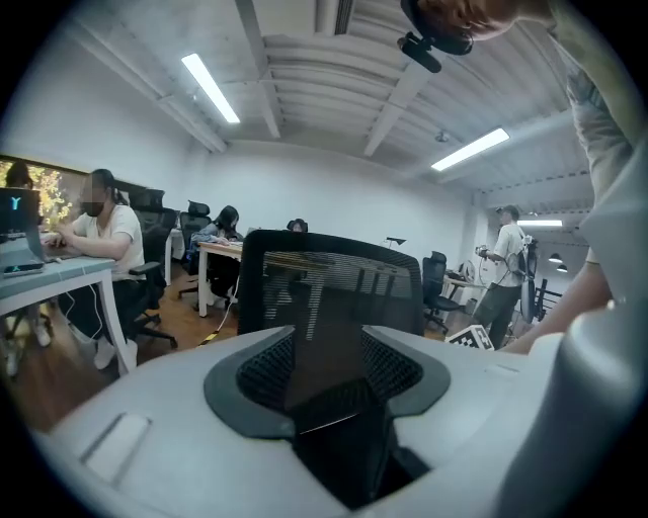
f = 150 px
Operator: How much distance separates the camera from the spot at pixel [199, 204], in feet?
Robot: 4.9
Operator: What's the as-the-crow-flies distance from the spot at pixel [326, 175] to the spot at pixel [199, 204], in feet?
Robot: 6.5
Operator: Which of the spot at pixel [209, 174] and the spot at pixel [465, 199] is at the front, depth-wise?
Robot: spot at pixel [209, 174]
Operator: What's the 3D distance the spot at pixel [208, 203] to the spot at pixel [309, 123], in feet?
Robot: 7.7
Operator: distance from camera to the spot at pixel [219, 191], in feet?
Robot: 7.8
